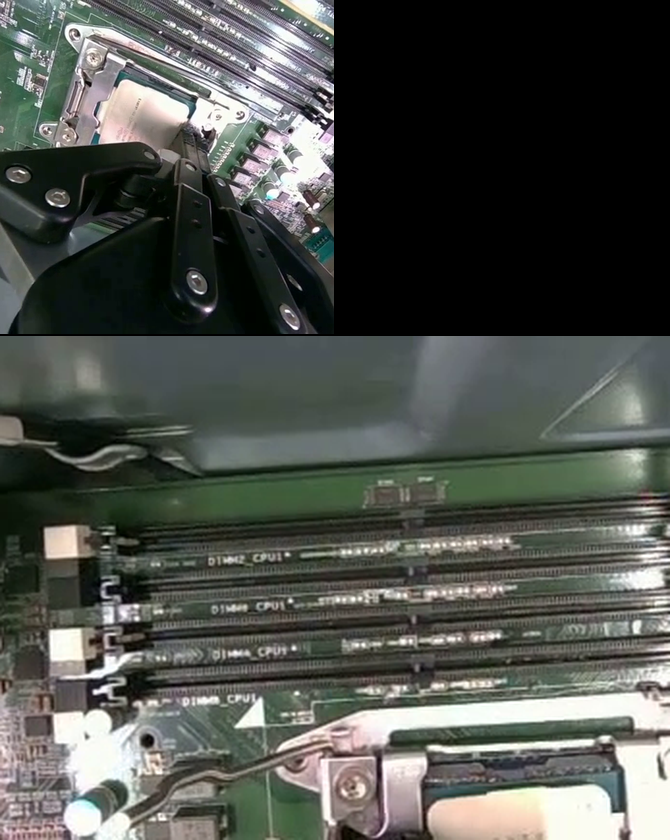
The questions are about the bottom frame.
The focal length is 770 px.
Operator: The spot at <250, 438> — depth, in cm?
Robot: 15.3cm
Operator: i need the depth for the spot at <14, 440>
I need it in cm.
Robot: 12.9cm
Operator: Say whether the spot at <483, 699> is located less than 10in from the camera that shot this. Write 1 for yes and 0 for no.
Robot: 1
